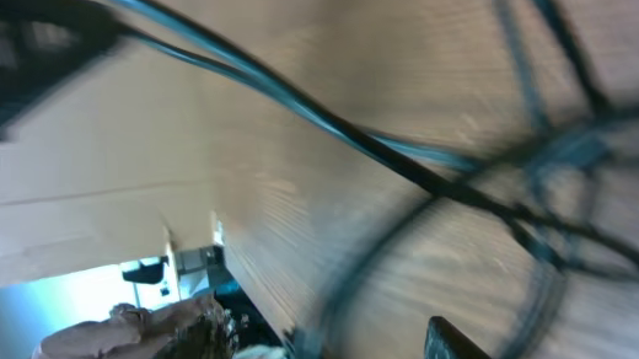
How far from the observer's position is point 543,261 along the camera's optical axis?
191 millimetres

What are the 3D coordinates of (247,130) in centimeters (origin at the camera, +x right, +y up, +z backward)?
(-10.4, 7.1, -58.9)

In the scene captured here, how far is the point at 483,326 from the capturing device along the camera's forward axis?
0.760 ft

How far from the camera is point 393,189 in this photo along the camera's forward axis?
11.48 inches

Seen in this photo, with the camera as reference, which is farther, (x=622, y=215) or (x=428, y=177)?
(x=428, y=177)

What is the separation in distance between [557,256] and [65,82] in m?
0.236

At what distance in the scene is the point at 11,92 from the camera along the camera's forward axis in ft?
0.522

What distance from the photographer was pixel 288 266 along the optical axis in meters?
0.514

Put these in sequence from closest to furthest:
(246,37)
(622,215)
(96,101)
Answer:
(622,215) → (246,37) → (96,101)

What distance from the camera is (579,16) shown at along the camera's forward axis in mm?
162

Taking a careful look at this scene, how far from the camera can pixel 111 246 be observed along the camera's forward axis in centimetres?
77.0

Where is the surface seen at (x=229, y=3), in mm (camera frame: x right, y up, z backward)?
(-129, 253, -581)

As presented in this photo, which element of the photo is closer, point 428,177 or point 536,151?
point 536,151

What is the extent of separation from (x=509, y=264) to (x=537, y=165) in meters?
0.057

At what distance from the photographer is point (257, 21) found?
0.490 meters

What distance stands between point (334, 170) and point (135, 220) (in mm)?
566

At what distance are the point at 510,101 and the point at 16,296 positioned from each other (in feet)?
11.545
